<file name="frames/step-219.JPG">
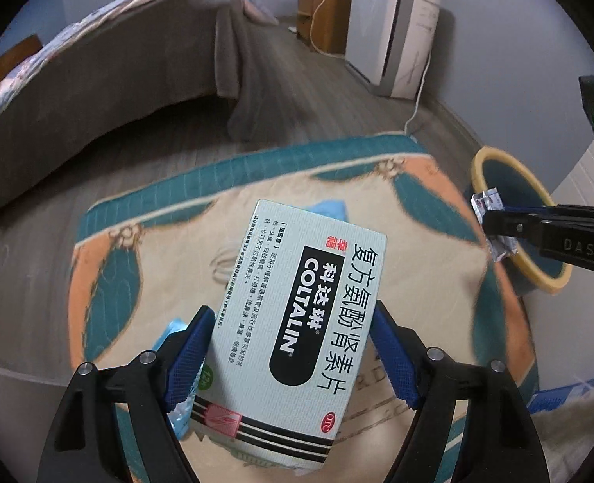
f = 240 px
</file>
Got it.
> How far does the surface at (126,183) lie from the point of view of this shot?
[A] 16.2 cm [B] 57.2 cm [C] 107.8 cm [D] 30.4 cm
B
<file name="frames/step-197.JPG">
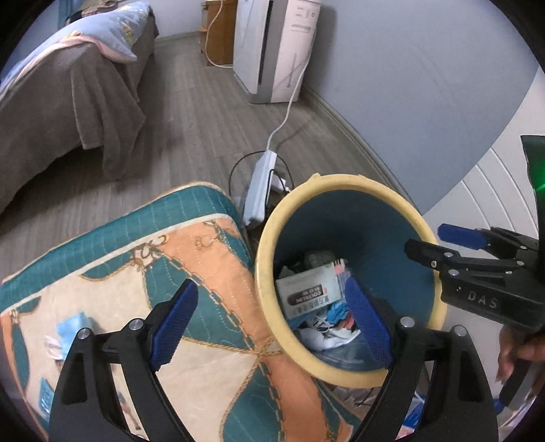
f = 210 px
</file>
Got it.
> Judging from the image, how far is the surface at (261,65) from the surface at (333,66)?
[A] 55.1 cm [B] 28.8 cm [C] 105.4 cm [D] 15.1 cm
B
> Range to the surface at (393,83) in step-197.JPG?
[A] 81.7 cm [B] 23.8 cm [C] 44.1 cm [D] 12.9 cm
C
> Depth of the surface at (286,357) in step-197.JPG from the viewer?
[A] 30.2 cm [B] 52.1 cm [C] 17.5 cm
C
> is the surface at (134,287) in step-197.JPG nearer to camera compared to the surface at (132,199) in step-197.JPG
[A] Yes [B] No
A
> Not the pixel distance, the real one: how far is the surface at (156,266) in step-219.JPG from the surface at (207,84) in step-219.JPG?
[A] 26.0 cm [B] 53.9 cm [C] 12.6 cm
B
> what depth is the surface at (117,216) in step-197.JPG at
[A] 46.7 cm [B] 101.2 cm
A
